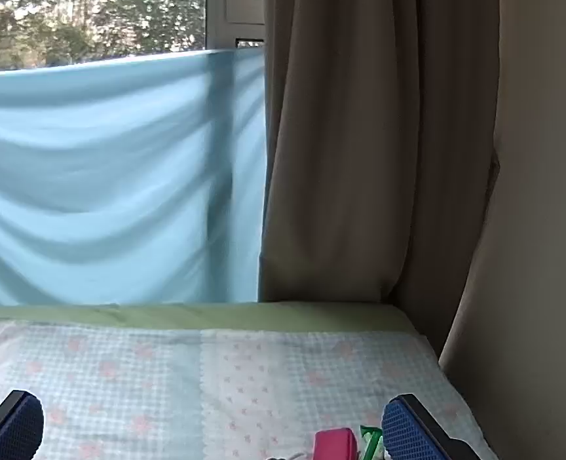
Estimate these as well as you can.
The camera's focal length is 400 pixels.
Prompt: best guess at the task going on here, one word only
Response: Tidying

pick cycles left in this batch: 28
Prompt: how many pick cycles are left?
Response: 28 pick cycles

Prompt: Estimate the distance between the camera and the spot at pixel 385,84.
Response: 80.8 cm

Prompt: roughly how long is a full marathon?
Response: A marathon is about 42.2 km long.

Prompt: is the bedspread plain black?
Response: No, it's a pale patterned one with light checks and pinkish motifs.

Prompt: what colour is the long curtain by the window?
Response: Greyish brown

